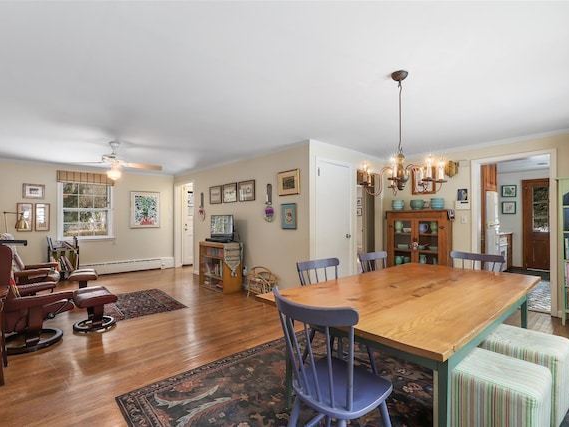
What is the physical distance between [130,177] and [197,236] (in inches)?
80.7

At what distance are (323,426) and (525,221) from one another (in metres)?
7.05

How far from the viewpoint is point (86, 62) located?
199cm

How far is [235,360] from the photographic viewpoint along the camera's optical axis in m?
2.52

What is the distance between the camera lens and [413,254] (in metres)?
4.82

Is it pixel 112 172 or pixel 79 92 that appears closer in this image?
pixel 79 92

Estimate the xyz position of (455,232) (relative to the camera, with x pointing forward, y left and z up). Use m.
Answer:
(4.57, -2.59, -0.29)

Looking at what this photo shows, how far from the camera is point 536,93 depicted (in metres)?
2.68

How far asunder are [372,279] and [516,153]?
10.4ft

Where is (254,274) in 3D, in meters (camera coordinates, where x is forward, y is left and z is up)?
(4.89, 0.51, -1.03)

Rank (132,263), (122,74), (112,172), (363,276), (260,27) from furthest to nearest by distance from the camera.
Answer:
(132,263), (112,172), (363,276), (122,74), (260,27)

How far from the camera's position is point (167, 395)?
202 centimetres

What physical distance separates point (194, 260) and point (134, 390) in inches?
184

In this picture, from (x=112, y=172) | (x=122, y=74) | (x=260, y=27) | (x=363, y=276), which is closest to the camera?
(x=260, y=27)

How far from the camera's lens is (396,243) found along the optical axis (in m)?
5.11

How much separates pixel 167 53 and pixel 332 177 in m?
3.05

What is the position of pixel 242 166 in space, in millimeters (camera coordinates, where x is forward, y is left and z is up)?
(5243, 768, 846)

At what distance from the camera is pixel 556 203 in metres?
3.75

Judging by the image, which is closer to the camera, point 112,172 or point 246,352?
point 246,352

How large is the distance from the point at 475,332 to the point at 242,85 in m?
2.26

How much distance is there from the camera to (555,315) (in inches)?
148

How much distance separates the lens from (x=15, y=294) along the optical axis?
2743 millimetres

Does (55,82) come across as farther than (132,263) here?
No
